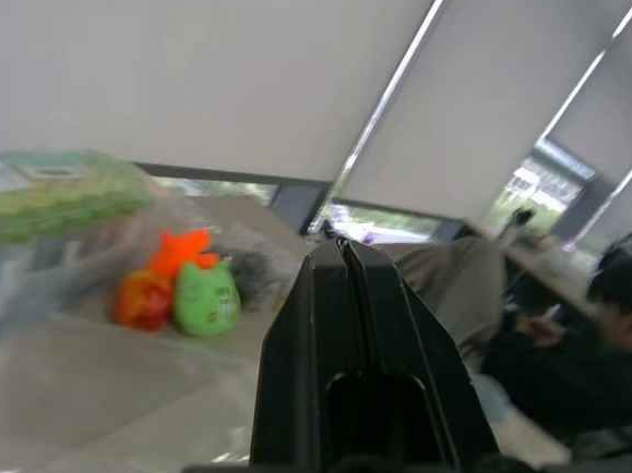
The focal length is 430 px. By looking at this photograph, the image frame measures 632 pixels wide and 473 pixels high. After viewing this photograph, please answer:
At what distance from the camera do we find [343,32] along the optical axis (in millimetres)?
921

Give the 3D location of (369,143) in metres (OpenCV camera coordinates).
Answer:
(0.149, -0.261, 1.205)

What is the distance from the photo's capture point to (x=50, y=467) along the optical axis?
0.937ft

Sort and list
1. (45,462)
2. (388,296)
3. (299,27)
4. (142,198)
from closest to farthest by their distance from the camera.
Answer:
(388,296) → (45,462) → (142,198) → (299,27)

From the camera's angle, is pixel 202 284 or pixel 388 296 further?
pixel 202 284

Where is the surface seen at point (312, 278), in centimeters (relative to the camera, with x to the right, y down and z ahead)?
(-0.1, 0.7, 7.6)

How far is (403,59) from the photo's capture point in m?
1.103

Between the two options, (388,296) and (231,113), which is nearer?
(388,296)

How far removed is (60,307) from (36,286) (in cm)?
4.0

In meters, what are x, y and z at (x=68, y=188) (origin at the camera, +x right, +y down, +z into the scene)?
(-0.210, -0.041, 0.357)

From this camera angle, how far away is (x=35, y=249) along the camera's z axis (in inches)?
12.64

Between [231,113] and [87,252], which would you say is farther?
[231,113]

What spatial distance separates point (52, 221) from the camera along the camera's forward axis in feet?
1.080

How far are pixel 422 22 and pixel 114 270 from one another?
0.994 metres

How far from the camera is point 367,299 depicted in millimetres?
70

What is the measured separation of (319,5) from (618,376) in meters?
0.963

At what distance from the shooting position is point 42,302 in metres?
0.346

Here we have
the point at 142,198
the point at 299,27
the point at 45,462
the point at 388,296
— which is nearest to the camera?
the point at 388,296

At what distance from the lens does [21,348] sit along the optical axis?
0.345 metres

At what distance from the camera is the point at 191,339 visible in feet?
1.446

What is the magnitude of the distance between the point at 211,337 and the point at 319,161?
0.734 meters

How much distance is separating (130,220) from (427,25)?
96.5 cm
